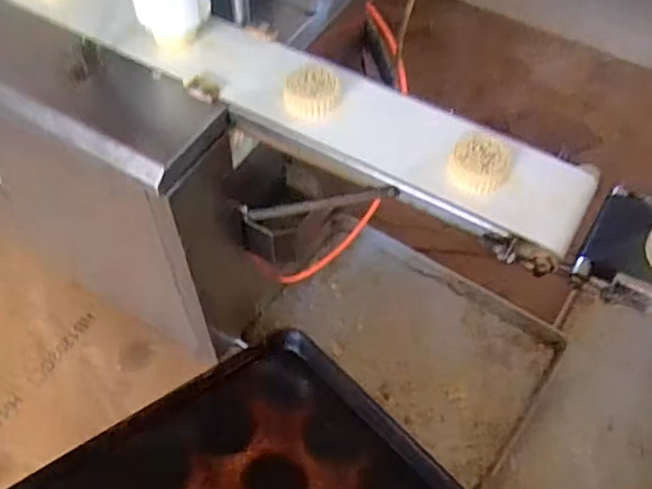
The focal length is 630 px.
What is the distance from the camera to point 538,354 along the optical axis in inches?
51.18

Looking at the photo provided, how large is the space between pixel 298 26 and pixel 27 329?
0.92 metres

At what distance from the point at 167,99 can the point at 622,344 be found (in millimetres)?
1071

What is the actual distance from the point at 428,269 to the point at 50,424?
2.861 feet

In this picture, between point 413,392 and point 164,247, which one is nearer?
point 164,247

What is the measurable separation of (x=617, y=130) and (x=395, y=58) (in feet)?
3.46

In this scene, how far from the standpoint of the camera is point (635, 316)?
1374 mm

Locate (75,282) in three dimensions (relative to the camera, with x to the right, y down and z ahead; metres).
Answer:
(-0.569, 0.086, 1.438)

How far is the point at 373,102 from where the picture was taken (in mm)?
881

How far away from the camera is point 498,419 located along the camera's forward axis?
1.25 m

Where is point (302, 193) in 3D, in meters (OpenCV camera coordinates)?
(-0.041, -0.092, 1.130)

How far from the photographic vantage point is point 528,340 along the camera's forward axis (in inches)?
52.05

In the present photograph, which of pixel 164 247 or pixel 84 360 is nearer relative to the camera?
pixel 164 247

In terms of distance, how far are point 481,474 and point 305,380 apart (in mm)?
570

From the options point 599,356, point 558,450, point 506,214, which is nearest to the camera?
point 506,214

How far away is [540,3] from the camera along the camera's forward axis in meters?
2.36

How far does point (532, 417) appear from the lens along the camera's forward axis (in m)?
1.25

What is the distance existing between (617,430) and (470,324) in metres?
0.35

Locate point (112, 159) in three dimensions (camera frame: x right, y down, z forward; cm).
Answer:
(-27.2, -10.8, 80.5)

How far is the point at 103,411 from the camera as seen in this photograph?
131.7 centimetres

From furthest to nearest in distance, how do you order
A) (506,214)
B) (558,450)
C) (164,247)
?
(558,450), (164,247), (506,214)

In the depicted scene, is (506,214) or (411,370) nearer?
(506,214)

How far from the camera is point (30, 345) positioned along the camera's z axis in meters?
1.37
